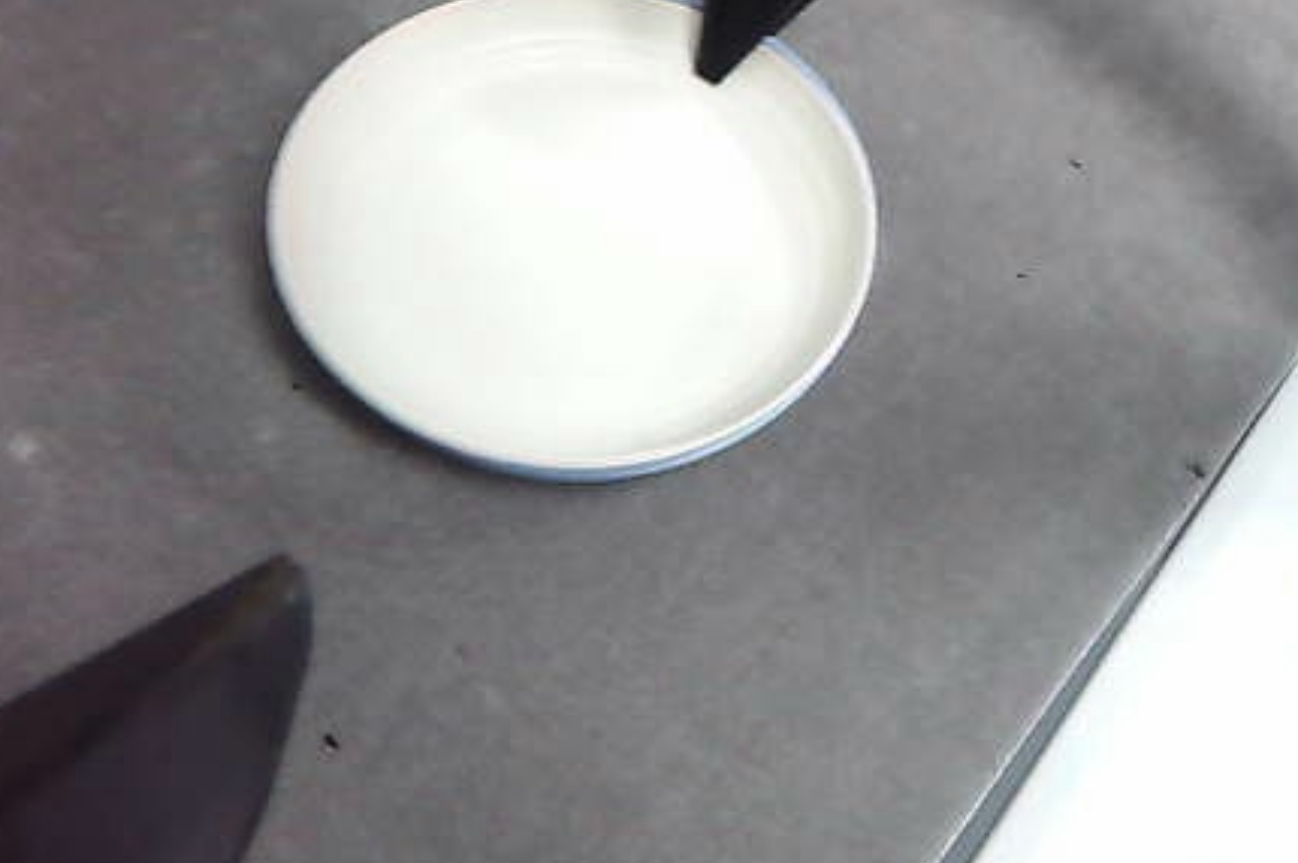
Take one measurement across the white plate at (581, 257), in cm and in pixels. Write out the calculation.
Actual span ≈ 22.3 cm
Edge pixels: (270, 232), (873, 232)
Apparent span = 873 - 270 = 603 px
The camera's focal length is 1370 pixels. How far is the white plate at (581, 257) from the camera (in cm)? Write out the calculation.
Distance = focal length * actual span / apparent span = 1370 * 22.3 / 603 = 50.7 cm
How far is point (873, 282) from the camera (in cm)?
55.8
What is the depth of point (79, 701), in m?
0.095
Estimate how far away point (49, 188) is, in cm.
48.6
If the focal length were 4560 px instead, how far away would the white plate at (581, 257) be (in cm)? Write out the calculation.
Distance = focal length * actual span / apparent span = 4560 * 22.3 / 603 = 168.6 cm
